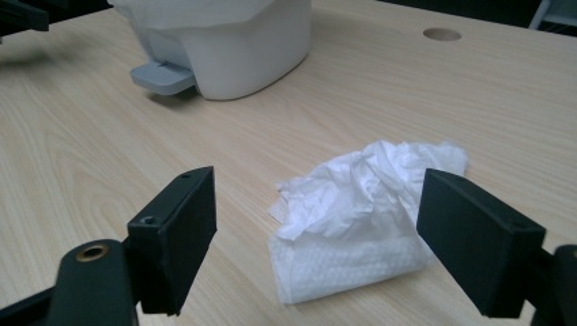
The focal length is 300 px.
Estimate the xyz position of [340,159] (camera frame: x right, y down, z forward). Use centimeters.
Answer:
(3.2, -0.2, 17.9)

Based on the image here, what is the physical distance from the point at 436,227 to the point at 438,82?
0.272m

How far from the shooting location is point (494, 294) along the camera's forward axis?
0.069 m

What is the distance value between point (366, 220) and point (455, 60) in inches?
11.41

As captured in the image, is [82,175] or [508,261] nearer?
[508,261]

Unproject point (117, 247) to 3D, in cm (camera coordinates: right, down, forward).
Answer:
(-3.6, 1.8, 6.3)

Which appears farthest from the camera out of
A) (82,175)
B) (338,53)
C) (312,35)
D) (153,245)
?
(312,35)

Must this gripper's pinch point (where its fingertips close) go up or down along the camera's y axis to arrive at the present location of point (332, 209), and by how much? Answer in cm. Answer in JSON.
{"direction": "down", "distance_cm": 2.0}

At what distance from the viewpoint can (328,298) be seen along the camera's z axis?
15.9cm

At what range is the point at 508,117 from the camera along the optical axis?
0.264 m

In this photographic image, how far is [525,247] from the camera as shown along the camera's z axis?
64 millimetres

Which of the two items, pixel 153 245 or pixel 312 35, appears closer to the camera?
pixel 153 245

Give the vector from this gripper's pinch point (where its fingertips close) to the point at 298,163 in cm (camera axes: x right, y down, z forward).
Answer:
(0.0, -0.6, 12.3)

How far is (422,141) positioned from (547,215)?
0.094 m

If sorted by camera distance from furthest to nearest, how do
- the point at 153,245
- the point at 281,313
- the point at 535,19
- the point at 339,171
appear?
1. the point at 535,19
2. the point at 339,171
3. the point at 281,313
4. the point at 153,245

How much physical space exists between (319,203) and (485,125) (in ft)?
0.594

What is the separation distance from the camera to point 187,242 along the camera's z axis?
75 mm

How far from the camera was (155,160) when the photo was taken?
0.246 m

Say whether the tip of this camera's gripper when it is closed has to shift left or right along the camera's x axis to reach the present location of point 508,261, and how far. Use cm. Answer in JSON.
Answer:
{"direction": "right", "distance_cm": 4.0}

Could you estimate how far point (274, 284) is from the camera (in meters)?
0.166

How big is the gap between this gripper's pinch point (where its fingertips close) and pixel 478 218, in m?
0.055

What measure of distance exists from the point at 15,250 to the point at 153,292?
7.55 inches

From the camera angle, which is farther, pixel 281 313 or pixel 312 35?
pixel 312 35

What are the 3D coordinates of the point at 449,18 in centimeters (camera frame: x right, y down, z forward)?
(24.6, -22.0, 44.7)

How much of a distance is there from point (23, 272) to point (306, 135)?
0.705 feet

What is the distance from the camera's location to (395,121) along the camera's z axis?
267 mm

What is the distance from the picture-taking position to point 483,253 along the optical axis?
2.81 inches
